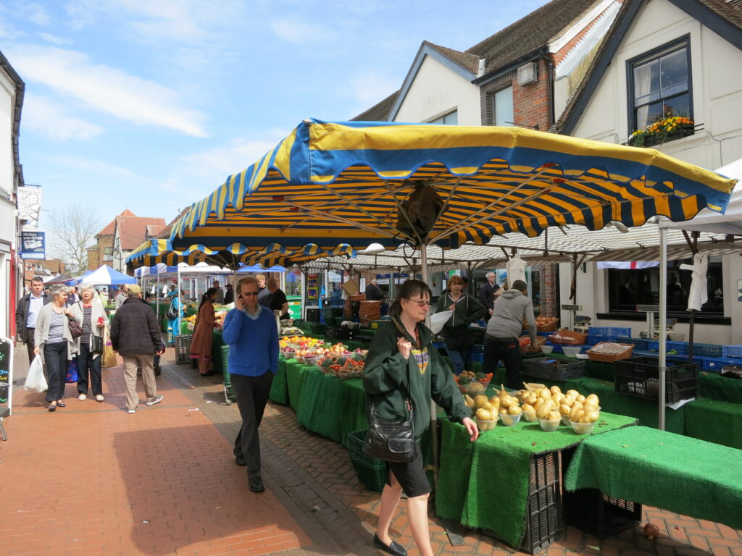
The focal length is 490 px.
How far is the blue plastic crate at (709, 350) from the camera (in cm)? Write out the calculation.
Edge pixels: (693, 349), (722, 350)
Real size ≈ 38.8 cm
Apparent size = √((722 − 693)² + (350 − 349)²) = 29 px
Distance from the camera = focal length × real size / apparent size = 490 × 38.8 / 29 = 655.6 cm
